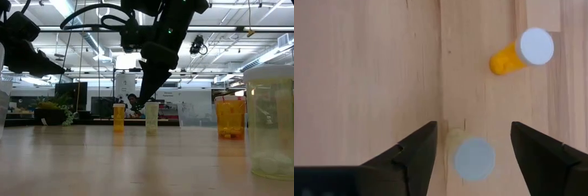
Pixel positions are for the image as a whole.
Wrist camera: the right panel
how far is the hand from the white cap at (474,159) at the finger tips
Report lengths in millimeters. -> 19 mm
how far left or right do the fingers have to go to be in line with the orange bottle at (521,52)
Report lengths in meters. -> 0.03 m right
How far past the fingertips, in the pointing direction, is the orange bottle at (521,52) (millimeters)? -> 25 mm
